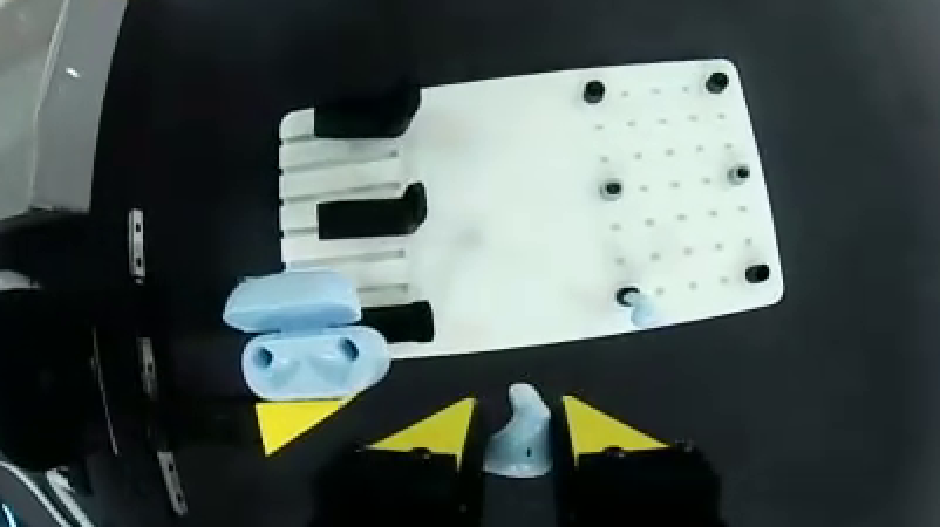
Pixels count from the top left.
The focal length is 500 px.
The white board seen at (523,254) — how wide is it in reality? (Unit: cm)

15.6 cm

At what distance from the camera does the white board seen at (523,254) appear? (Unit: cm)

27.5 cm

